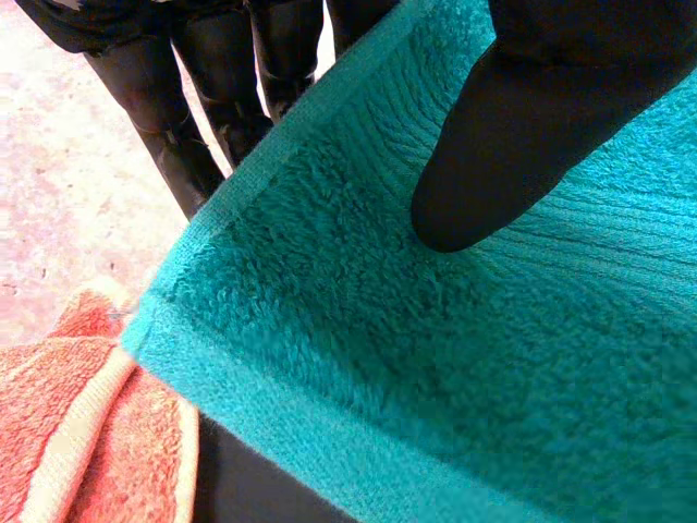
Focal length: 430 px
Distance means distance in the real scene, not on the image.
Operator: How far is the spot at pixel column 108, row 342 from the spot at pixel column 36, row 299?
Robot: 32.3 centimetres
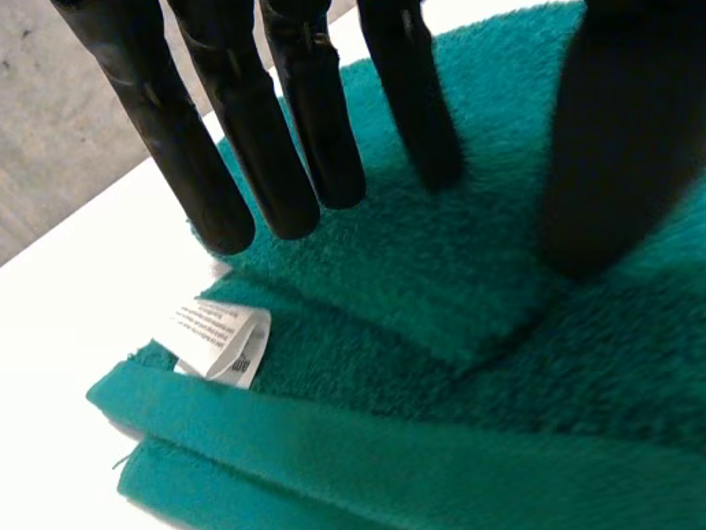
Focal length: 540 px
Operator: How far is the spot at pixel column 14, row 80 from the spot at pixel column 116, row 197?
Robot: 16.3 centimetres
